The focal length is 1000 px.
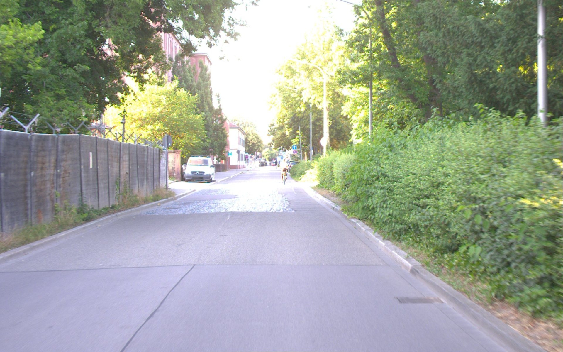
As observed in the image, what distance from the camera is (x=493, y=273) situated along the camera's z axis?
11543 millimetres

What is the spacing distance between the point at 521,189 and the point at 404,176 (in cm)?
790

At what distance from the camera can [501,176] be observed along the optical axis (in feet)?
36.1

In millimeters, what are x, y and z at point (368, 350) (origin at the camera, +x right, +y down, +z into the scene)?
(738, 1465, 8350)

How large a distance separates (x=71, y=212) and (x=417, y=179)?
33.3ft

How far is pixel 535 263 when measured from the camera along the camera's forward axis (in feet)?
30.0

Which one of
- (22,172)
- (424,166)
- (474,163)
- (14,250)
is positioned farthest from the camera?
(22,172)

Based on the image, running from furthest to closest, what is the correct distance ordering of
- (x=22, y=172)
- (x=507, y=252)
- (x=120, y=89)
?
(x=120, y=89) > (x=22, y=172) > (x=507, y=252)

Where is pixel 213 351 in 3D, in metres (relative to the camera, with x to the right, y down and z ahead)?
(-0.55, 1.47, 8.32)

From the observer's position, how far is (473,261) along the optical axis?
41.6ft

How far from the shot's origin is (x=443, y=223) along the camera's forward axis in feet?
44.6

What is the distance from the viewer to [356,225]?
2432 cm

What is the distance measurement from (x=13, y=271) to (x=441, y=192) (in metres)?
6.57

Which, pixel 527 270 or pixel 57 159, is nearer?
pixel 527 270

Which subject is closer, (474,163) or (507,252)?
(507,252)

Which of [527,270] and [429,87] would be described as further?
[429,87]

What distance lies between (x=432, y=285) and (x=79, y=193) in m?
14.1

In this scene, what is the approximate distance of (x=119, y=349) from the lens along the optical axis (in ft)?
27.8

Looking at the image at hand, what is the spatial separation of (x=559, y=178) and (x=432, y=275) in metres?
4.10

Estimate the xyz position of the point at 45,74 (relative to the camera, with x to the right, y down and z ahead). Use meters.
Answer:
(-5.30, -2.19, 22.76)

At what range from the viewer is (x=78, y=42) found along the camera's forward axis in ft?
77.8

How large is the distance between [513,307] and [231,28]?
16905 mm

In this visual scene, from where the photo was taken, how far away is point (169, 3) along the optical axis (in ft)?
84.7
